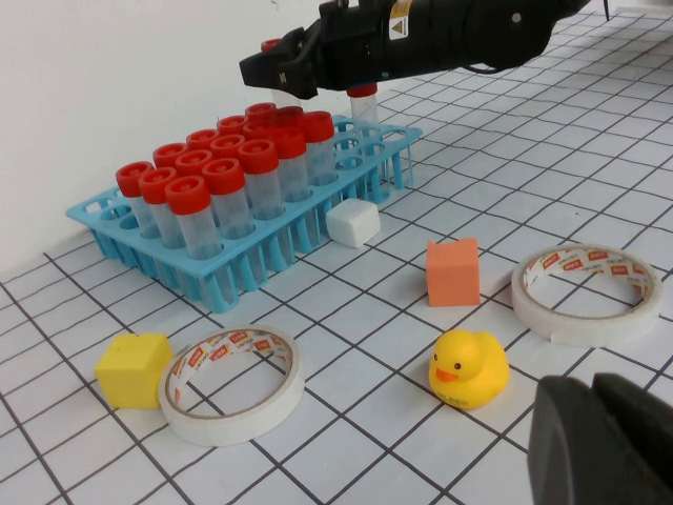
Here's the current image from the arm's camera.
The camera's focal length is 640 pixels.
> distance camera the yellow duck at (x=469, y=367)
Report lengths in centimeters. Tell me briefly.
In this image, the depth of the yellow duck at (x=469, y=367) is roughly 37.6 cm.
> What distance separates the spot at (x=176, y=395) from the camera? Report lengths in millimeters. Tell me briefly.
The range from the camera to the spot at (x=176, y=395) is 424 mm.
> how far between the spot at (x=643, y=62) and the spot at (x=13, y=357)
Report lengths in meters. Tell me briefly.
The real-world distance between the spot at (x=643, y=62) and the spot at (x=13, y=357) is approximately 0.855 m.
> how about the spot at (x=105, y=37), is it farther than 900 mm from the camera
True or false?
False.
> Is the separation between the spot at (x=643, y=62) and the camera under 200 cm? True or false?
True.
